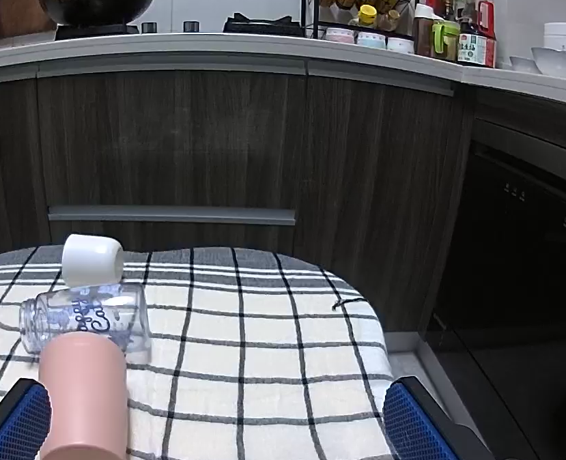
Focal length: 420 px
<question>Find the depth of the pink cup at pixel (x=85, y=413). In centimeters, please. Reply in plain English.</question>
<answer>The range from the camera to the pink cup at pixel (x=85, y=413) is 23.6cm.</answer>
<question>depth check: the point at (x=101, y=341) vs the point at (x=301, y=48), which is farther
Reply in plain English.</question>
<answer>Of the point at (x=101, y=341) and the point at (x=301, y=48), the one farther from the camera is the point at (x=301, y=48).</answer>
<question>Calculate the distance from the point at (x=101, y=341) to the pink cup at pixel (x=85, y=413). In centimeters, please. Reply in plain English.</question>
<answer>The distance of the point at (x=101, y=341) from the pink cup at pixel (x=85, y=413) is about 7.2cm.</answer>
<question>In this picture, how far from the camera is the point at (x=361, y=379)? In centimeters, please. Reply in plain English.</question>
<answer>The image puts the point at (x=361, y=379) at a depth of 38.9cm.</answer>
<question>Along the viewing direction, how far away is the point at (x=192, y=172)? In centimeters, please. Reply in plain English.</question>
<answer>The point at (x=192, y=172) lies at roughly 91.7cm from the camera.</answer>
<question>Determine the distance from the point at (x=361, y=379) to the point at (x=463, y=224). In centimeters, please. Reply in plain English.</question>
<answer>The Euclidean distance from the point at (x=361, y=379) to the point at (x=463, y=224) measures 70.0cm.</answer>
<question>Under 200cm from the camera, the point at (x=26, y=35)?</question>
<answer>Yes.</answer>
